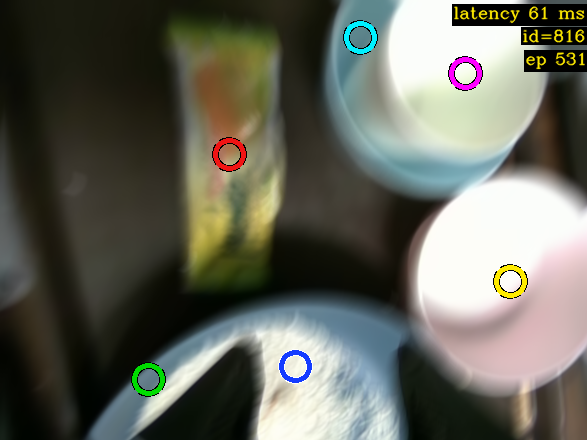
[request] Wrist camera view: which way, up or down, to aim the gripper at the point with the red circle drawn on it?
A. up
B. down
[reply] A. up
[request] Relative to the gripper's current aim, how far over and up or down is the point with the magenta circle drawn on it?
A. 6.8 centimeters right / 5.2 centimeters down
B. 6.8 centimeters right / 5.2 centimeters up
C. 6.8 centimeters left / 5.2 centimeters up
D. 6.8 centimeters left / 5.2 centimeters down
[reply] B. 6.8 centimeters right / 5.2 centimeters up
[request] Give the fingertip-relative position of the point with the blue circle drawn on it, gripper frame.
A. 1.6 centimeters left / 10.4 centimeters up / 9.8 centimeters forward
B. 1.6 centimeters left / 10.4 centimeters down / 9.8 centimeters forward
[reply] B. 1.6 centimeters left / 10.4 centimeters down / 9.8 centimeters forward
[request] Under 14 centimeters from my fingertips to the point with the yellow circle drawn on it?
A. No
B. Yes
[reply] A. No
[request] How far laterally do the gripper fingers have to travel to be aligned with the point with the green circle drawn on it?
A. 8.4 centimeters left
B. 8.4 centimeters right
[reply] A. 8.4 centimeters left
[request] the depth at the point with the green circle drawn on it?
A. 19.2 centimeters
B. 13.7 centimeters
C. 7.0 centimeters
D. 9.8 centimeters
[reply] A. 19.2 centimeters
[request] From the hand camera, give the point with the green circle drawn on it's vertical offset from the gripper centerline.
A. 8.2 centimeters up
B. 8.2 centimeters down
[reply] B. 8.2 centimeters down
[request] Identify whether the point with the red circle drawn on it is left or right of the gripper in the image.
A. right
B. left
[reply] B. left
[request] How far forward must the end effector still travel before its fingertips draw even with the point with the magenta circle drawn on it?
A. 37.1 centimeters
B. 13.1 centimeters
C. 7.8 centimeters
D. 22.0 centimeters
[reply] B. 13.1 centimeters
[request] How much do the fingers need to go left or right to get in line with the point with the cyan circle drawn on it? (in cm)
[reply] 1.9 centimeters right.
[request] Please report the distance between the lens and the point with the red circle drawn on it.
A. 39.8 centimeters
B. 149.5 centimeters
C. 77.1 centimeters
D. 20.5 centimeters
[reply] D. 20.5 centimeters
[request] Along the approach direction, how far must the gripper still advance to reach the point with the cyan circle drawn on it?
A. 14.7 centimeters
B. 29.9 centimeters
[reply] A. 14.7 centimeters
